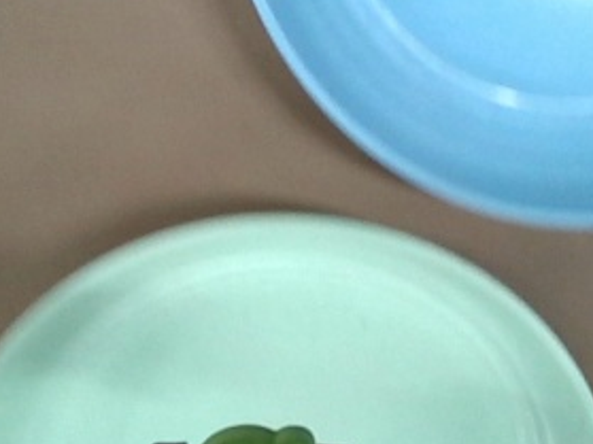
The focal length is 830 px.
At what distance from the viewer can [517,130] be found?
0.229 m

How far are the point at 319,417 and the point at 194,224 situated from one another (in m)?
0.077

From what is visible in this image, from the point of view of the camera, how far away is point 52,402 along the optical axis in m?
0.242

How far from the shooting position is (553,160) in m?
0.228

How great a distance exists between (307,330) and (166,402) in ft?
0.159

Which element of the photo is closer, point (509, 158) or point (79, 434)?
point (509, 158)

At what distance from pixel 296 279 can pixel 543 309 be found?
0.078 m

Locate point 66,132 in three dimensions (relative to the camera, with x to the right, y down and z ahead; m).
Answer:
(-0.065, -0.025, 0.233)

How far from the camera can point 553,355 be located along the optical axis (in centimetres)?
22.9

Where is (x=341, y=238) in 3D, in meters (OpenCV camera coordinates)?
(0.012, 0.005, 0.222)

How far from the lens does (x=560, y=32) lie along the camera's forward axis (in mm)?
226

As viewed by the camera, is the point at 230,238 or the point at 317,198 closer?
the point at 230,238

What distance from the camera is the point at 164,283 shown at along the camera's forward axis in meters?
0.231

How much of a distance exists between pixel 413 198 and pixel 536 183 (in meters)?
0.036

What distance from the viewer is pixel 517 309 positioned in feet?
0.740

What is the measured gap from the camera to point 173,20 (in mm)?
227

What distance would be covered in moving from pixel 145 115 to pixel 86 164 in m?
0.022

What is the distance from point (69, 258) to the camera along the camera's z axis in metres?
0.243

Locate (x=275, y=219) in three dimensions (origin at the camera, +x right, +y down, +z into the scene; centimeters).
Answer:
(-0.6, -0.1, 21.8)

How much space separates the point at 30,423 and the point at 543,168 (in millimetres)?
164

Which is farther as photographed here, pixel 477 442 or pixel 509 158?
pixel 477 442
